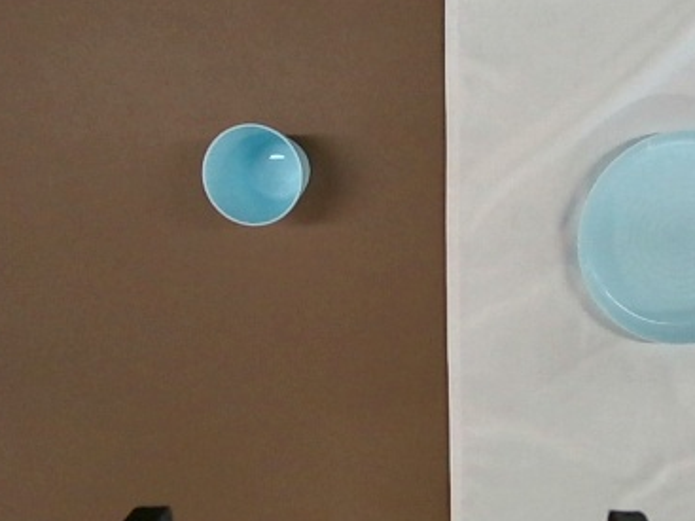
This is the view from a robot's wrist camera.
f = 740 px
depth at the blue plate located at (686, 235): 60.1 cm
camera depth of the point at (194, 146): 65.3 cm
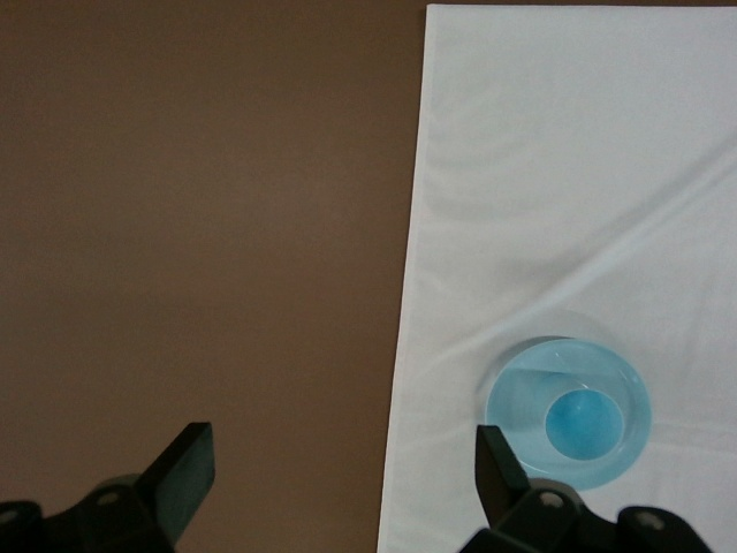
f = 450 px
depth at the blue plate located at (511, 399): 52.8 cm
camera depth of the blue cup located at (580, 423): 50.4 cm
